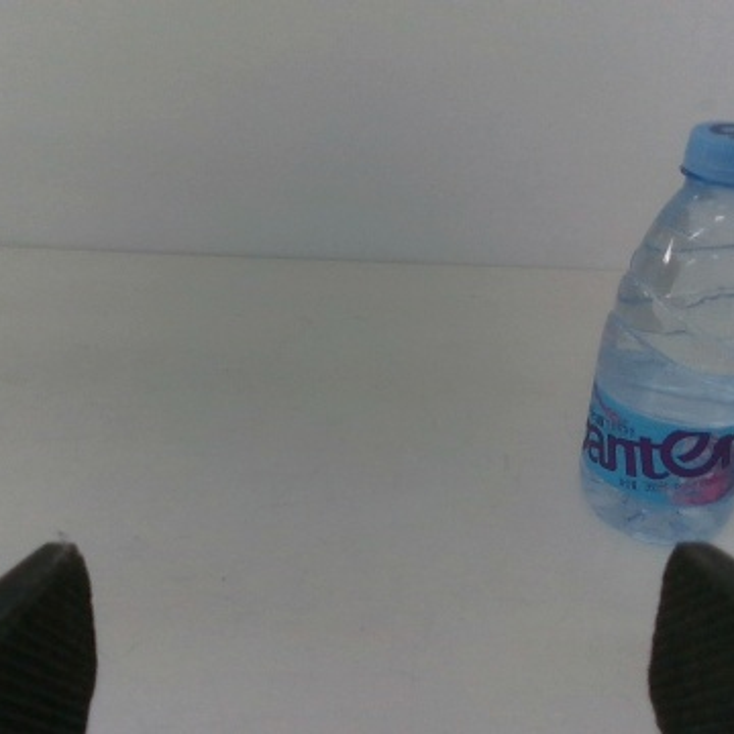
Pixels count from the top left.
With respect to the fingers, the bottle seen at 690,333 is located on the right.
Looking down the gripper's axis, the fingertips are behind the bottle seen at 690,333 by 23 cm.
